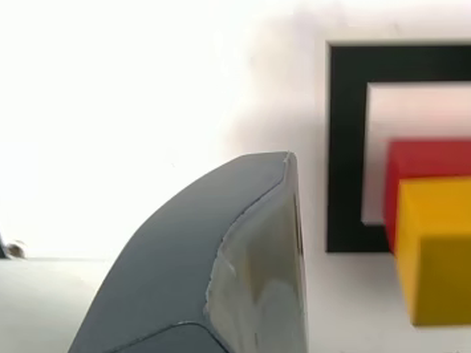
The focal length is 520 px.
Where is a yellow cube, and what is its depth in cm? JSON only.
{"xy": [469, 238], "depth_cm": 16.8}
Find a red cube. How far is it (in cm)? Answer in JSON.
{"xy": [413, 158], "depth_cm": 21.7}
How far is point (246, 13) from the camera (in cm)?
21.1
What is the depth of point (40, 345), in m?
0.307
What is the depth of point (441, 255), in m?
0.171
